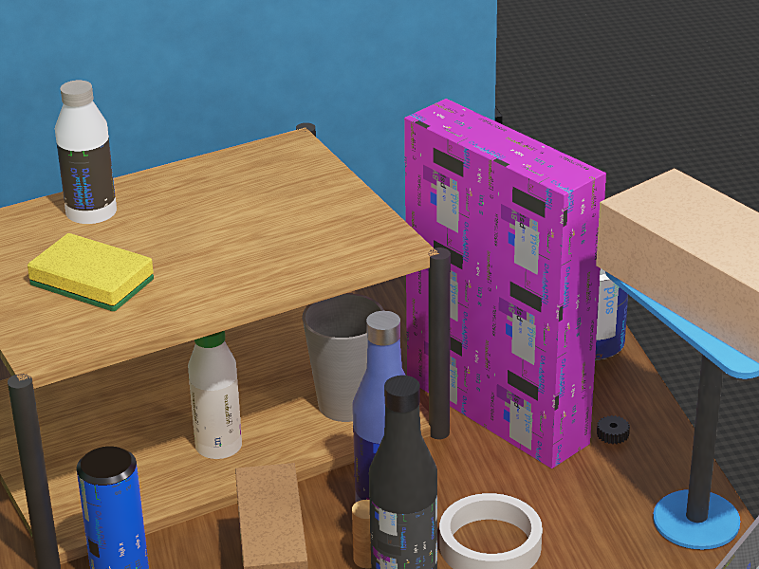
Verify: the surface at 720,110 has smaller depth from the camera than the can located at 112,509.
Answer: No.
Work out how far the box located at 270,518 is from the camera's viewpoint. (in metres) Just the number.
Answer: 1.59
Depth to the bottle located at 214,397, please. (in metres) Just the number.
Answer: 1.75
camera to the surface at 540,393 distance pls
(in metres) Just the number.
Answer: 1.76
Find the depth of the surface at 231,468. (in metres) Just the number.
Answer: 1.78
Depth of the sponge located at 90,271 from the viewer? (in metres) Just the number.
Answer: 1.66
